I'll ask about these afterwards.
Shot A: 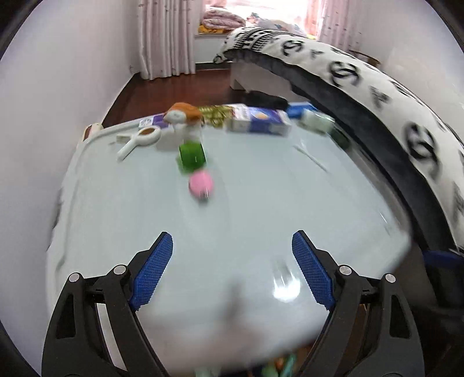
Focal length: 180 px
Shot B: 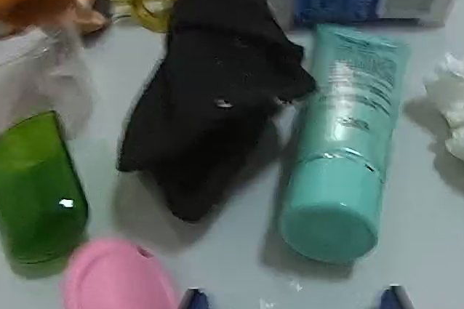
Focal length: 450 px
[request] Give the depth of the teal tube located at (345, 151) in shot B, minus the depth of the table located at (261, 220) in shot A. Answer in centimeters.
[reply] -9.7
